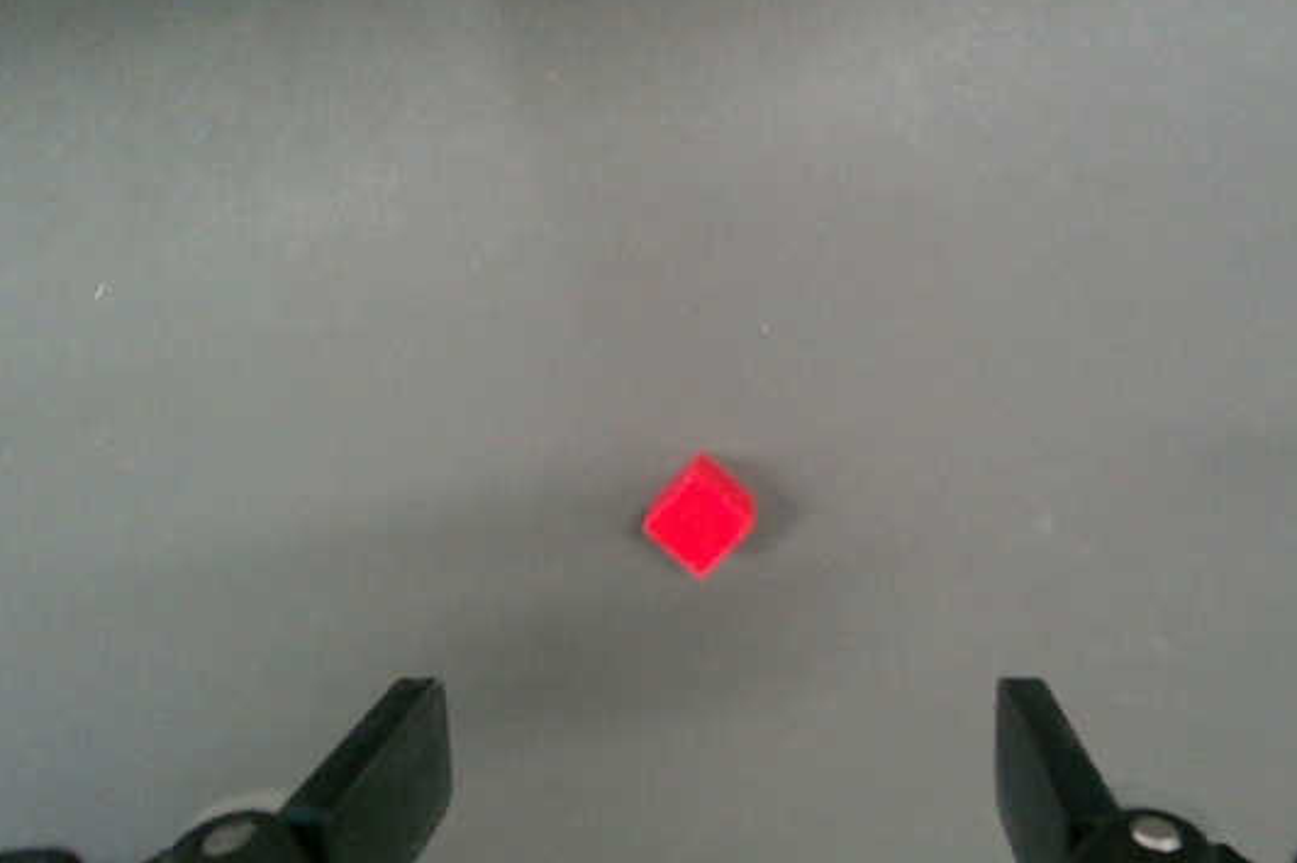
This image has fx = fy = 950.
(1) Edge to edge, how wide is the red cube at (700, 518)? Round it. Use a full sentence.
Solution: The estimated width of the red cube at (700, 518) is 0.04 meters.
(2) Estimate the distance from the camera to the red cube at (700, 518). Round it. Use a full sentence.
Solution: Seen from the camera, the red cube at (700, 518) lies at a depth of 0.42 meters.
